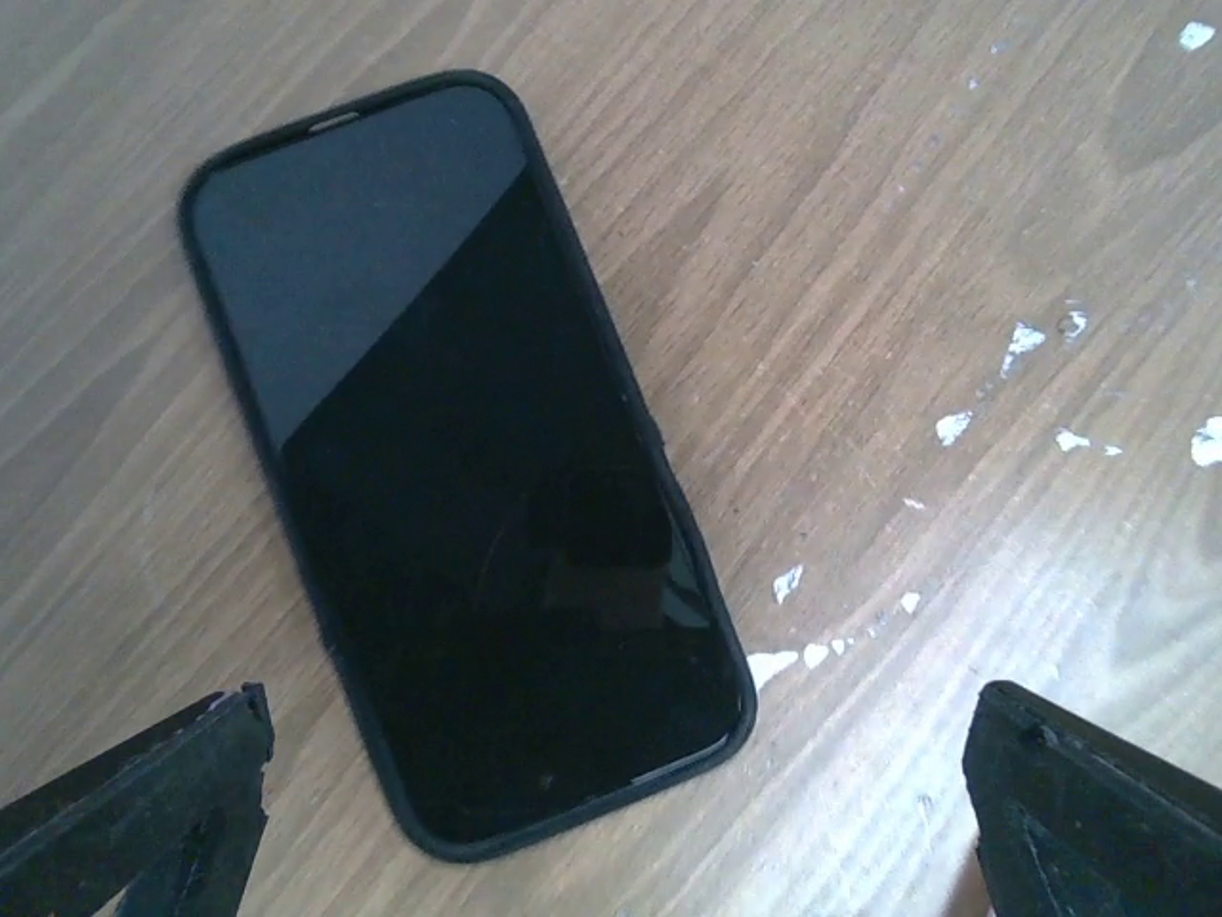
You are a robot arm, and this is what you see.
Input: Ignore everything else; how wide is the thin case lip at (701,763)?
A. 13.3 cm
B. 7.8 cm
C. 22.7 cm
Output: B.
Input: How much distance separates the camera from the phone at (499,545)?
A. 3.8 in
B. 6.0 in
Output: B.
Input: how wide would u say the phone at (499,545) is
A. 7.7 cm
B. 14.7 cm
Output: A.
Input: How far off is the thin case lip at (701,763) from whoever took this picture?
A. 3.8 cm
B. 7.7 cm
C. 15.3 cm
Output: C.
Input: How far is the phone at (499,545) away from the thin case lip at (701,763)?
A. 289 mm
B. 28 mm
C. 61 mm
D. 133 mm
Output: C.
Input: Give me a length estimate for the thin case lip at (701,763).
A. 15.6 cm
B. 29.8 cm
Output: A.
